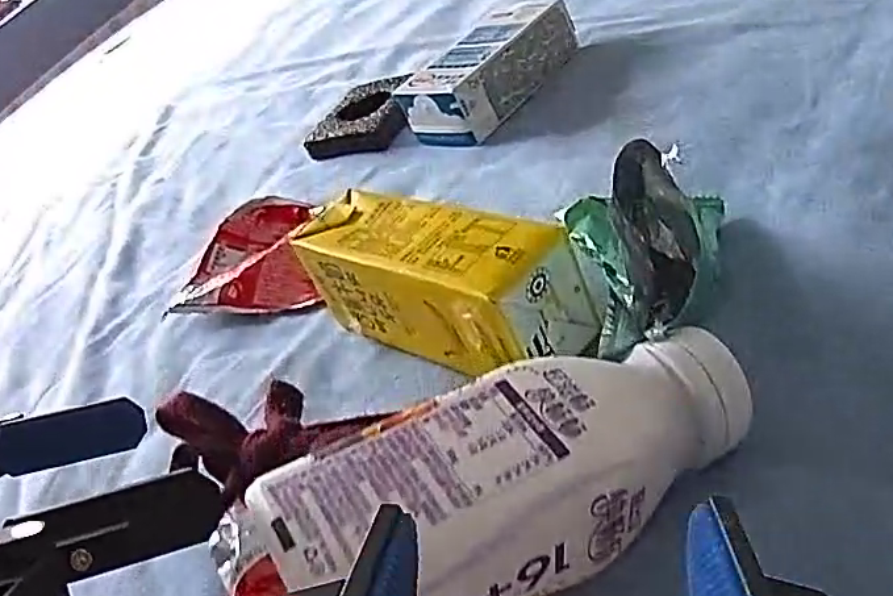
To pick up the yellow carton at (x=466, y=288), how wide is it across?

0.057 m

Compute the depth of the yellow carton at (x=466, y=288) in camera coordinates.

0.250 m

